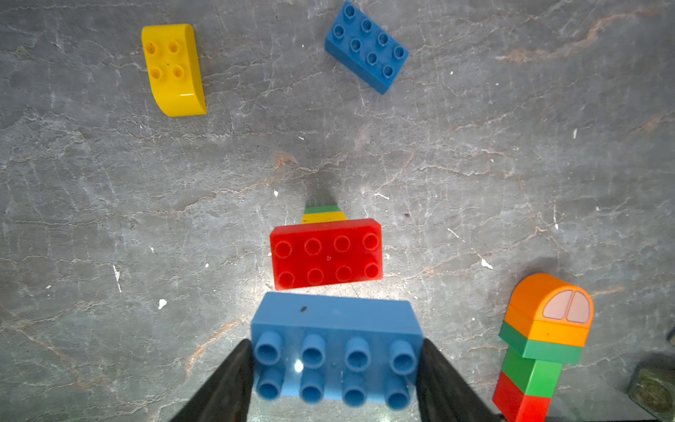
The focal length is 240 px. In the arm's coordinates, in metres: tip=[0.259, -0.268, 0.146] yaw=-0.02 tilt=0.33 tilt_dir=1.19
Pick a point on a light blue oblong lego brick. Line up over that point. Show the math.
Light blue oblong lego brick: at (335, 351)
Spot straight below the gripper: (335, 347)
Gap right in the image ≈ -0.001 m
Gap up in the image ≈ 0.005 m
Image right, in the arm's axes = (cos(yaw), sin(yaw)) = (cos(-0.02), sin(-0.02)) = (1.000, -0.020)
Image up, in the arm's axes = (-sin(yaw), cos(yaw)) = (0.020, 1.000)
Move = gap right × image right + gap up × image up = -0.001 × (1.000, -0.020) + 0.005 × (0.020, 1.000) = (-0.001, 0.005) m
New position = tip + move = (0.259, -0.268) + (-0.001, 0.005) = (0.258, -0.263) m
Length of the move = √((-0.001)² + 0.005²) = 0.005 m
Lined up to begin with (within 0.02 m)? 0.005 < 0.02, so yes
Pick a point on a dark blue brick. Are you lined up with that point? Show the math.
Dark blue brick: at (366, 45)
Spot straight below the gripper: (335, 347)
Gap right in the image ≈ 0.041 m
Gap up in the image ≈ 0.161 m
Image right, in the arm's axes = (cos(yaw), sin(yaw)) = (cos(-0.02), sin(-0.02)) = (1.000, -0.020)
Image up, in the arm's axes = (-sin(yaw), cos(yaw)) = (0.020, 1.000)
Move = gap right × image right + gap up × image up = 0.041 × (1.000, -0.020) + 0.161 × (0.020, 1.000) = (0.044, 0.160) m
New position = tip + move = (0.259, -0.268) + (0.044, 0.160) = (0.303, -0.108) m
Length of the move = √(0.044² + 0.160²) = 0.166 m
Lined up (within 0.02 m)? 0.166 ≥ 0.02, so no
